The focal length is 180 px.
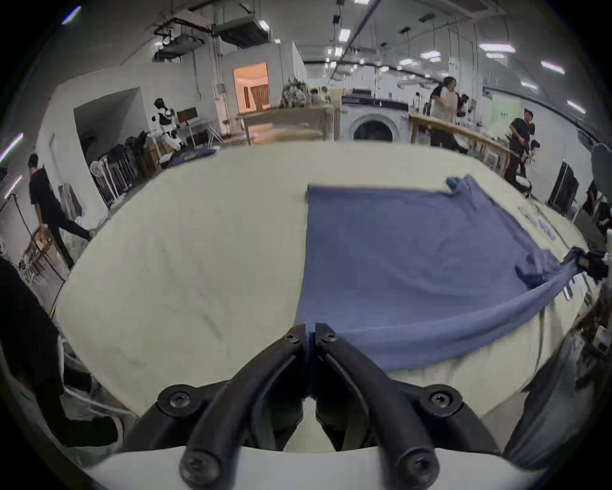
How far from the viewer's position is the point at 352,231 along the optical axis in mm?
336

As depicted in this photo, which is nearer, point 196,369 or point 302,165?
point 196,369

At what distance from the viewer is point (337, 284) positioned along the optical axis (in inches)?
10.16

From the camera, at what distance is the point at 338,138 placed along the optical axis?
136.9cm

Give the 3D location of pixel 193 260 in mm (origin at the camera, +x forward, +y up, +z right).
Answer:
(294, -28, -208)

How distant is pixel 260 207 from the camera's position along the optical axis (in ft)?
1.33

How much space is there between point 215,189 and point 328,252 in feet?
1.36

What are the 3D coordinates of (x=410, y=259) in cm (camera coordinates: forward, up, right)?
(28.3, -2.4, 18.1)

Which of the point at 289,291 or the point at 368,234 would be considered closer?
the point at 289,291

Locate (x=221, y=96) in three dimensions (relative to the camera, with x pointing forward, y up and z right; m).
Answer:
(4.106, 4.781, -2.724)

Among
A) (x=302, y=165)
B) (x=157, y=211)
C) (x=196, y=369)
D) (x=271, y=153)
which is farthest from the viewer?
(x=271, y=153)

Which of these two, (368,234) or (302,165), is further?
(302,165)

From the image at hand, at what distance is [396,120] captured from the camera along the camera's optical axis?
3.759 feet

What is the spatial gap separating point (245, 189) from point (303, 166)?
226mm

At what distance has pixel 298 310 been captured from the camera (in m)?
0.23

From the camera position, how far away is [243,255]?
0.998 ft

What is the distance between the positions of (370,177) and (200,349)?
0.58 meters

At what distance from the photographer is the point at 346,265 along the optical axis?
28.1cm

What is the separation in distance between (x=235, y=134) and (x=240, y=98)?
149.8 cm

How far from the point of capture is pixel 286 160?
64.4 centimetres

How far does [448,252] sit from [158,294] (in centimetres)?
54.3

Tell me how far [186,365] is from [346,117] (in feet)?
5.35

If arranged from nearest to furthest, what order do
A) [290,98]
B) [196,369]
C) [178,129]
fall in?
[196,369]
[290,98]
[178,129]
